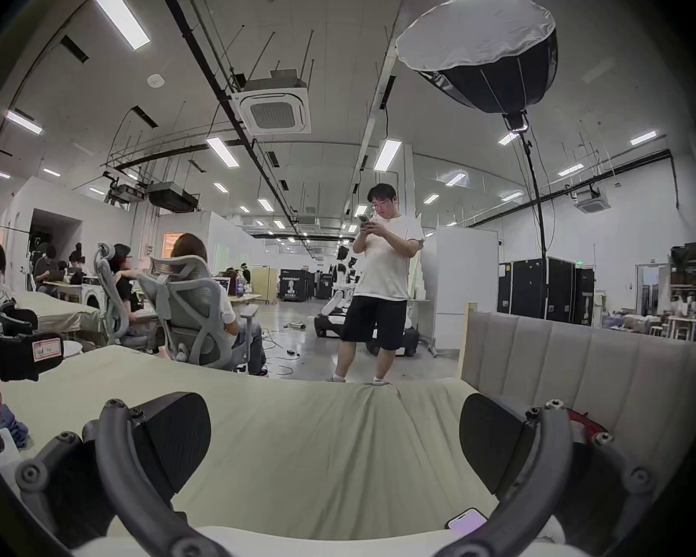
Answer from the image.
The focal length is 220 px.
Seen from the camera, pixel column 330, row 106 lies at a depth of 413.6 cm.
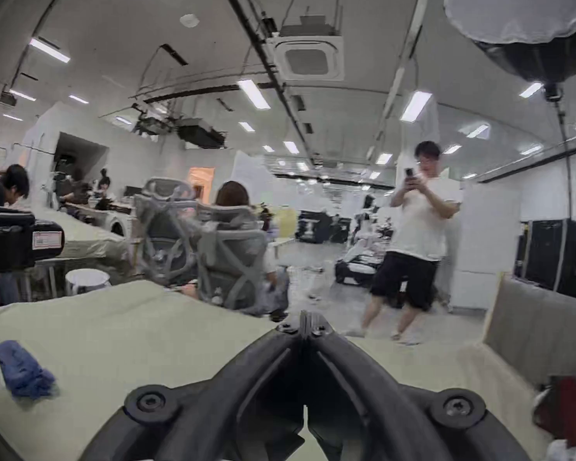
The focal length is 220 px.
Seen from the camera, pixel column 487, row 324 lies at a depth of 73.6 cm.
